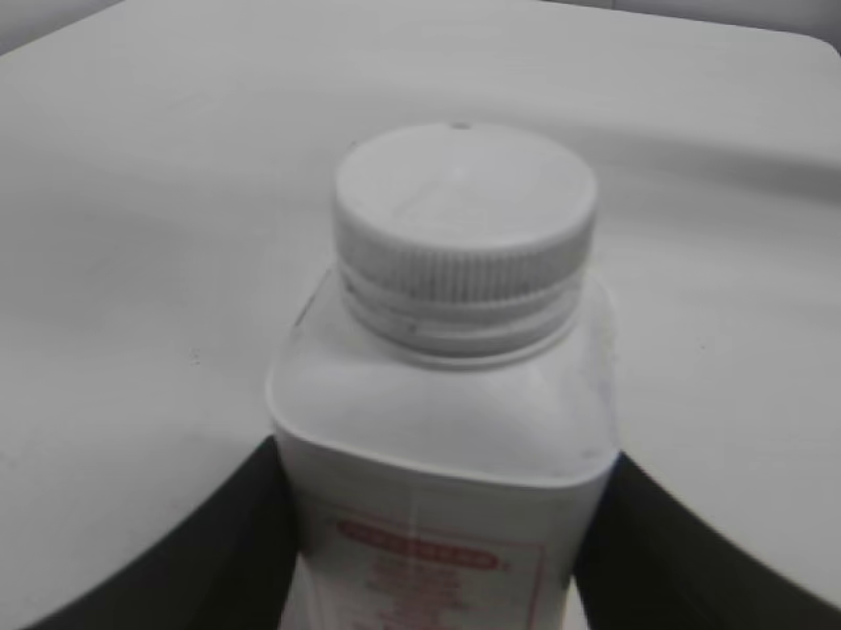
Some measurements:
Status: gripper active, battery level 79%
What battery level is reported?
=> The battery level is 79%.
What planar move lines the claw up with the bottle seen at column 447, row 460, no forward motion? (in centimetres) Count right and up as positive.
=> [0.1, 2.1]
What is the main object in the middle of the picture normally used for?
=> It is a bottle, used for storing things such as liquids, powders or pills.
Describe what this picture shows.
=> A white plastic bottle with a ridged cap and red print on its front stands between dark gripper fingers, in front of a plain pale surface.
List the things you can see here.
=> White capped bottle, dark gripper fingers, pale surface
